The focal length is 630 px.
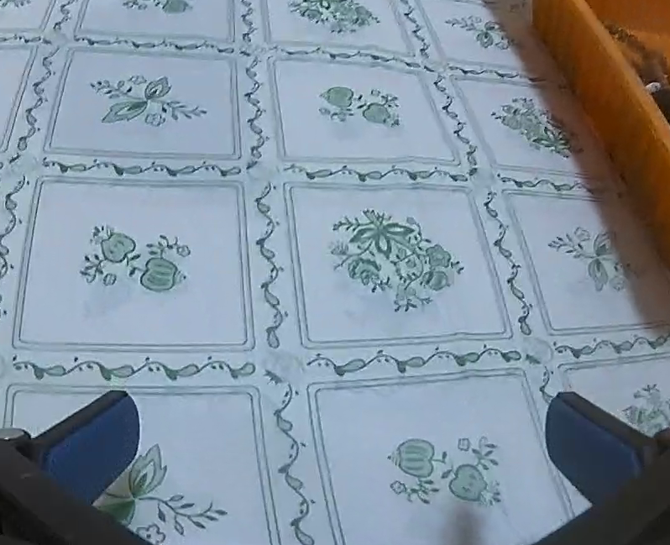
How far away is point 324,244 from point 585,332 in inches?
4.37

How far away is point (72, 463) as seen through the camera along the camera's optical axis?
108mm

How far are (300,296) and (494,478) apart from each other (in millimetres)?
92

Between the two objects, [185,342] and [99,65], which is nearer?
[185,342]

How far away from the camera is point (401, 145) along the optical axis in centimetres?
27.5

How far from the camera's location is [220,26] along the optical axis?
0.301 m

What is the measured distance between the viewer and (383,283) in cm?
23.1

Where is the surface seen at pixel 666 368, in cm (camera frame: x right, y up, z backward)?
(14.0, -4.2, -23.7)

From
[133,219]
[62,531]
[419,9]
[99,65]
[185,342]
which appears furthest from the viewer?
[419,9]

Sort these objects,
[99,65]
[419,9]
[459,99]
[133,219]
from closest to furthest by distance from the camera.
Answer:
[133,219], [99,65], [459,99], [419,9]

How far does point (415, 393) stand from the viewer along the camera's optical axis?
20.9 cm

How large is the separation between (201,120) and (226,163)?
27 millimetres

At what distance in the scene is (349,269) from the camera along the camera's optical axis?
232 millimetres

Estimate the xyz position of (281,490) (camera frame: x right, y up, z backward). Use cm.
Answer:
(-1.6, -6.6, -18.1)

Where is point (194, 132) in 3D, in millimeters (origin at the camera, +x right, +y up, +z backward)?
(-59, 58, -254)

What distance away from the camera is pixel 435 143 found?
280 mm

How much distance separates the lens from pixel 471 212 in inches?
10.24

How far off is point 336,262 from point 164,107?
0.340ft

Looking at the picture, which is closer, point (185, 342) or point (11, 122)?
point (185, 342)

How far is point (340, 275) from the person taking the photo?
0.229m

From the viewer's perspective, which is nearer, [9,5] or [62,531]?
[62,531]

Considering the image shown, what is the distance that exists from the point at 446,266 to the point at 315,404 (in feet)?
0.257

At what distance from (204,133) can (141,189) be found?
0.041 m
